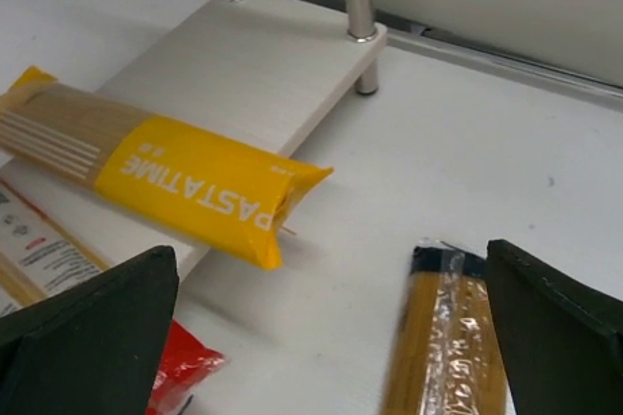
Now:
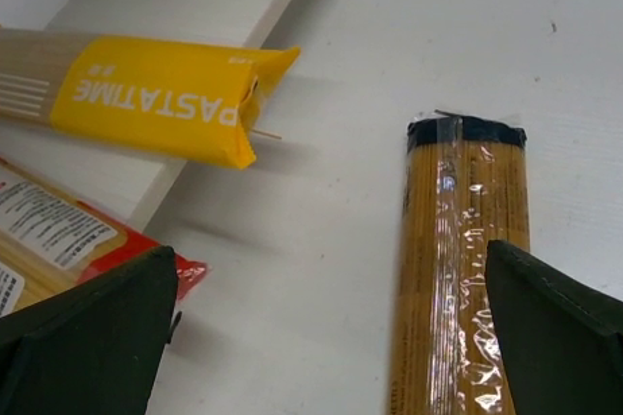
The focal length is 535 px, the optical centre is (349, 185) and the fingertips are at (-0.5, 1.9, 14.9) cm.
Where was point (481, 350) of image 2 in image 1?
out of view
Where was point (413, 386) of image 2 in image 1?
out of view
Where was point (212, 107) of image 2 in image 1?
[250, 208]
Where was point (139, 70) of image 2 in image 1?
[187, 159]
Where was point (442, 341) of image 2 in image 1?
out of view
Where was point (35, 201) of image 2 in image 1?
[72, 263]
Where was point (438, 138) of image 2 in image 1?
[441, 268]
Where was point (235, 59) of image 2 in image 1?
[276, 168]
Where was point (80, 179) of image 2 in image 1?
[112, 246]
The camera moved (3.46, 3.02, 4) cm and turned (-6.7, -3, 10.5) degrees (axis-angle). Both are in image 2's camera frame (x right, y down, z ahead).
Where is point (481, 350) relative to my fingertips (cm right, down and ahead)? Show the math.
Same point in image 1: out of view, so can't triangulate
Estimated depth ≈ 27.9 cm
Right of the camera = (x - centre x) * depth / focal length = (481 - 349) * 27.9 / 535 = 6.9 cm
Down from the camera = (y - centre y) * depth / focal length = (350 - 185) * 27.9 / 535 = 8.6 cm
From the fingertips = (right, down, depth) - fingertips = (6.9, 8.6, 27.9) - (-0.5, 1.9, 14.9) = (7.4, 6.7, 13.0) cm
Would closing now pinch that exact spot? no
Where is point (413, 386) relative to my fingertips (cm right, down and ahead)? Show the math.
Same point in image 1: out of view, so can't triangulate
Estimated depth ≈ 28.1 cm
Right of the camera = (x - centre x) * depth / focal length = (413 - 349) * 28.1 / 535 = 3.4 cm
Down from the camera = (y - centre y) * depth / focal length = (386 - 185) * 28.1 / 535 = 10.6 cm
From the fingertips = (right, down, depth) - fingertips = (3.4, 10.6, 28.1) - (-0.5, 1.9, 14.9) = (3.9, 8.7, 13.2) cm
Would closing now pinch that exact spot? no
